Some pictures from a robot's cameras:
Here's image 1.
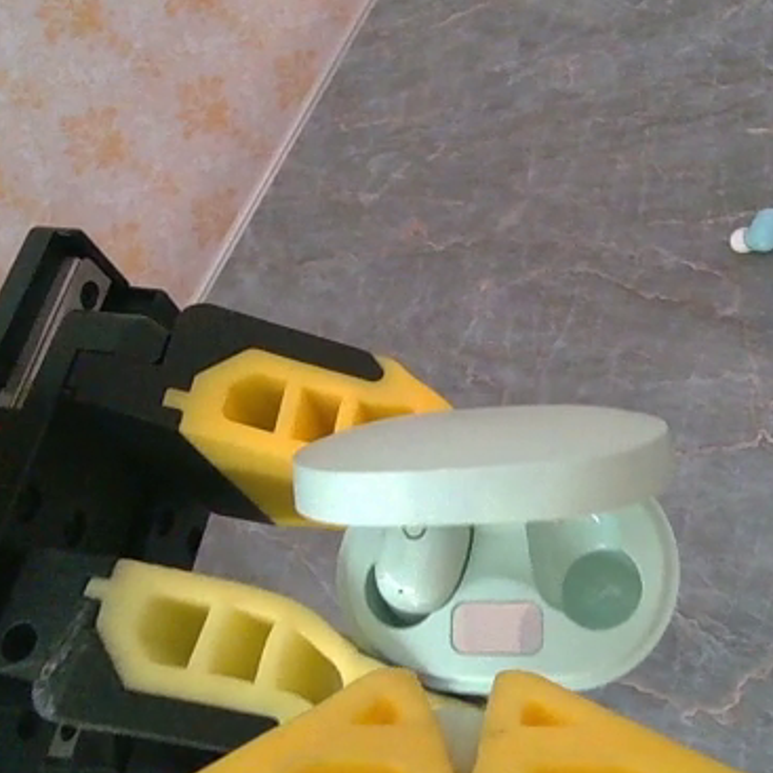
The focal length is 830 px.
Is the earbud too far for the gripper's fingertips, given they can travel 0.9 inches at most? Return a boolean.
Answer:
True
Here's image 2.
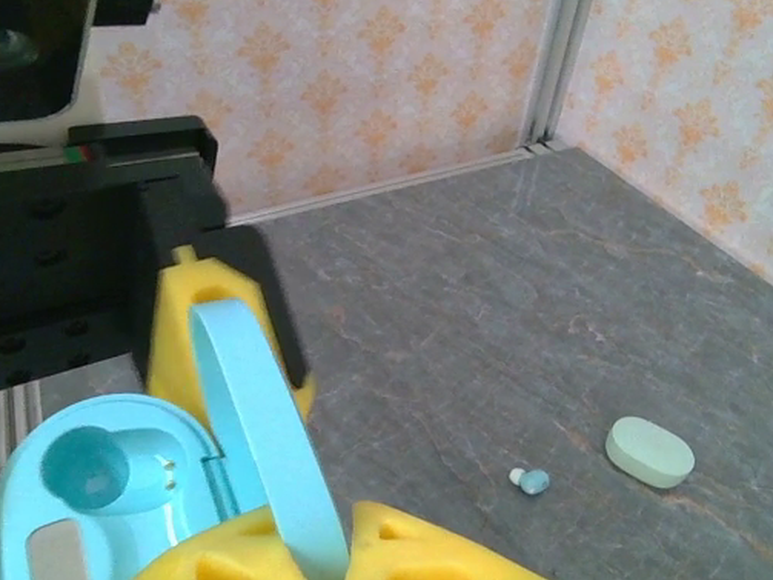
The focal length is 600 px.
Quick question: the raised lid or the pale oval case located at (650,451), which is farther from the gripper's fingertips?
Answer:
The pale oval case
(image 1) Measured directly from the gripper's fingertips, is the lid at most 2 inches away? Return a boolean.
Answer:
True
